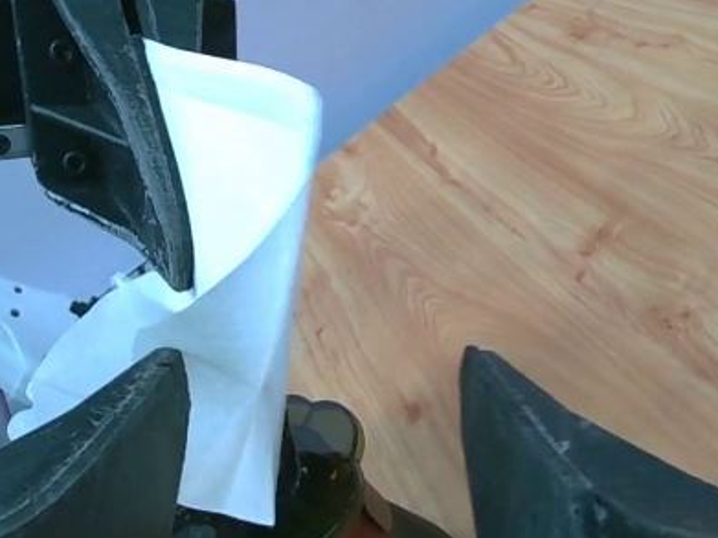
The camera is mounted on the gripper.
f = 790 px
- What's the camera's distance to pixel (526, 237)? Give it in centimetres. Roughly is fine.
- About 58 centimetres from the camera.
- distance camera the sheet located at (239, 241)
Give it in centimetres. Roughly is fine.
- Roughly 16 centimetres from the viewpoint.
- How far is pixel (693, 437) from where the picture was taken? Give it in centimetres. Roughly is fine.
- Approximately 42 centimetres.
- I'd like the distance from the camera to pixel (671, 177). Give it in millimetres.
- Around 541 millimetres.
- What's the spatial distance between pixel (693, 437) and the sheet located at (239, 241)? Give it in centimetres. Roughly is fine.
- Approximately 34 centimetres.
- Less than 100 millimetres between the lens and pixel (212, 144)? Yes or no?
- no
